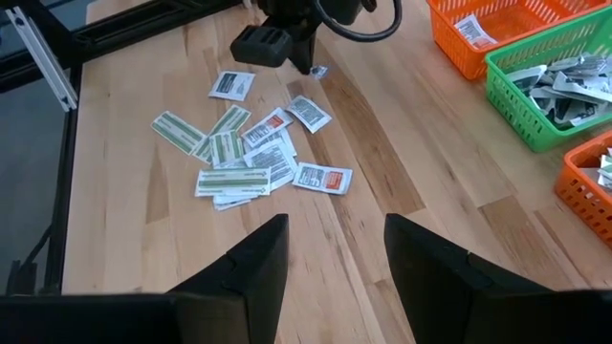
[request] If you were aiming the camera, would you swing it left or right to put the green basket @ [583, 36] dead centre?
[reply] Right
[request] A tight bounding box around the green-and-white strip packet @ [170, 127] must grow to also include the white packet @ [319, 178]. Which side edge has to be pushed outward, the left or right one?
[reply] Right
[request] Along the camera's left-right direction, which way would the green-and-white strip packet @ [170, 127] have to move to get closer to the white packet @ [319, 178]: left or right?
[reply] Right
